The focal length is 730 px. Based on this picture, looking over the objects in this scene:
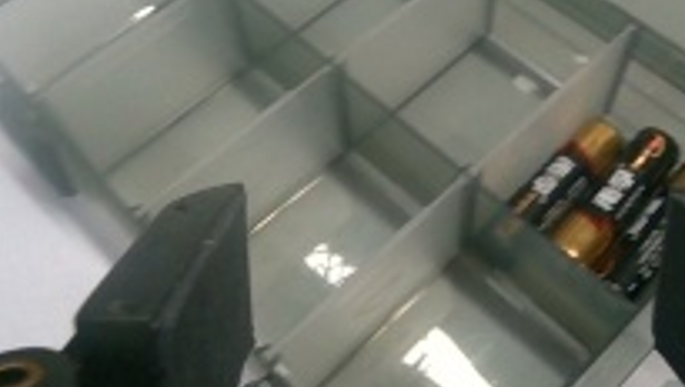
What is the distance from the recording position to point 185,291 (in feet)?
0.246

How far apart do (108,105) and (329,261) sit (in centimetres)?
7.8

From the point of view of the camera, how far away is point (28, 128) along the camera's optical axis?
0.666 feet

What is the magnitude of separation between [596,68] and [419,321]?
3.23 inches

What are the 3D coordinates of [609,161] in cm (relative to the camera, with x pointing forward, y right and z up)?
(20.0, 7.5, 0.9)

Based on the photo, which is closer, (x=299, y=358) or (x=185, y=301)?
(x=185, y=301)

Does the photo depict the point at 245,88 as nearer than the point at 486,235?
No

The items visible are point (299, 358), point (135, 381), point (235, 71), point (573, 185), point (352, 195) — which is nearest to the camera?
point (135, 381)

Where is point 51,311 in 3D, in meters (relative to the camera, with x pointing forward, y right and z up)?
(0.213, -0.083, -0.034)

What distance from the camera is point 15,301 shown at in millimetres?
215

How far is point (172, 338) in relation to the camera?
7.0cm

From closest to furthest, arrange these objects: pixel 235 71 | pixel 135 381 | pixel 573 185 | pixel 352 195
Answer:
pixel 135 381, pixel 573 185, pixel 352 195, pixel 235 71

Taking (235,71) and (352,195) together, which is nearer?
(352,195)

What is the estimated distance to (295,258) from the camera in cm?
21.1

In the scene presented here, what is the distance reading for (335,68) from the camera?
19.1cm

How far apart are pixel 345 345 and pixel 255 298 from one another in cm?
3.5

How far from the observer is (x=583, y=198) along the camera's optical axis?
0.194m

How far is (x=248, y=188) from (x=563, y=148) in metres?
0.089

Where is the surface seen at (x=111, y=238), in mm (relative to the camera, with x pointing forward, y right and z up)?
(222, -69, -14)

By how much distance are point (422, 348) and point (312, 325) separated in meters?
0.045

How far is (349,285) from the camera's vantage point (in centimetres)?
16.0

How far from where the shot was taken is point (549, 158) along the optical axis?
0.203 metres

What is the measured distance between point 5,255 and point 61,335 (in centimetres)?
3.4
